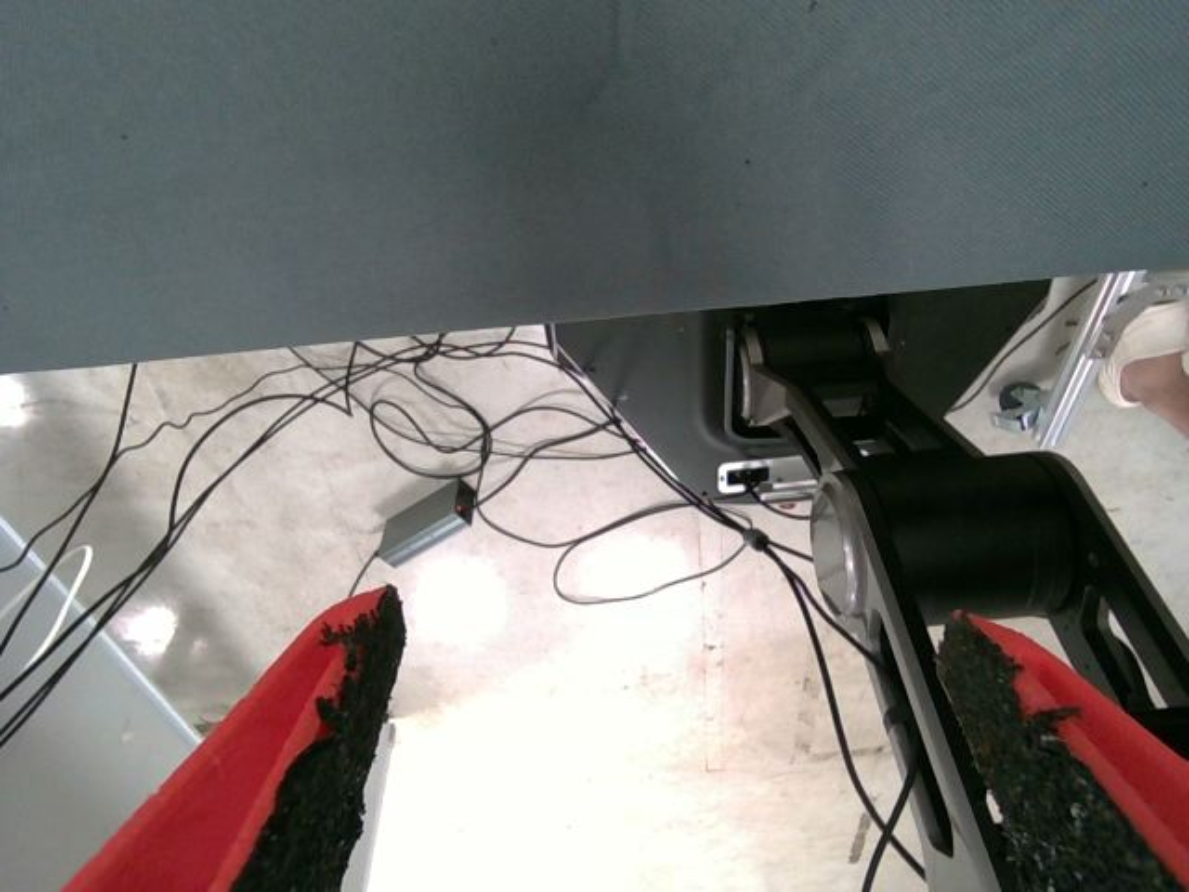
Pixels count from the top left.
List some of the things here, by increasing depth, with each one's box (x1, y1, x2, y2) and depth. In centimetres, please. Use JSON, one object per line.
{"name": "gray fabric panel", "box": [0, 0, 1189, 370], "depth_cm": 18.4}
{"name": "metal stand", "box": [992, 271, 1189, 450], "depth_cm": 114.0}

